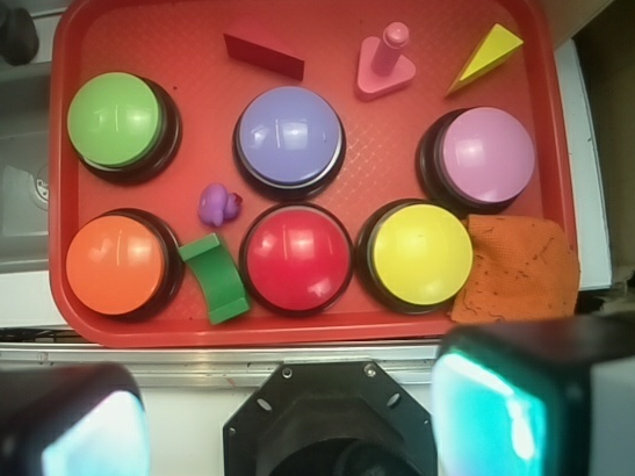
> Say the depth of the red tray at (545, 117). Measure in cm. Roughly is fine. Number only.
36
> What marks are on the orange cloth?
The orange cloth has small dark specks on it.
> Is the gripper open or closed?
The gripper is open, with its fingers spread wide apart.
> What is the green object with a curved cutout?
A green arch-shaped block
> Which is further into the scene, the point at (417, 160) or the point at (159, 255)?
point at (417, 160)
> Can you estimate how far the pink button at (483, 154) is from the point at (159, 255) in cm? Roughly is fine. Number only.
28
> How far off is the orange cloth at (519, 267) from the red tray at (545, 117) in cm? Roughly is fine. Number only.
15
